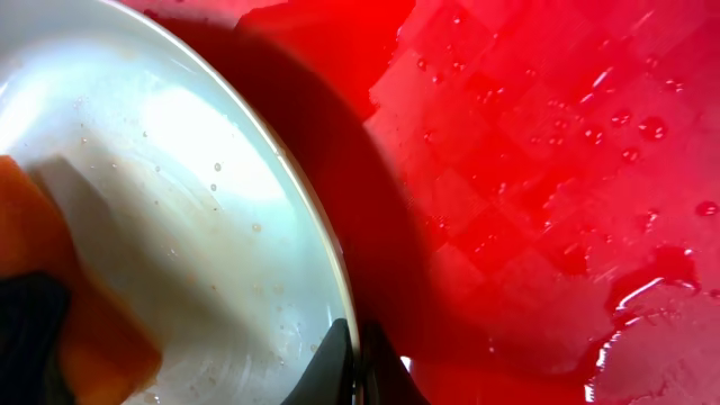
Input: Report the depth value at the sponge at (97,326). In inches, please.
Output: The camera is 4.8 inches from the sponge at (97,326).
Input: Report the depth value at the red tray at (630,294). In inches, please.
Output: The camera is 3.0 inches from the red tray at (630,294).
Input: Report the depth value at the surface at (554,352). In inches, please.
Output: The camera is 3.3 inches from the surface at (554,352).
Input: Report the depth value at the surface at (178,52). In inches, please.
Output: The camera is 3.6 inches from the surface at (178,52).
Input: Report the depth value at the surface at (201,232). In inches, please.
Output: The camera is 4.1 inches from the surface at (201,232).
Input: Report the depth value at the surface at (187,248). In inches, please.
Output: The camera is 4.2 inches from the surface at (187,248).
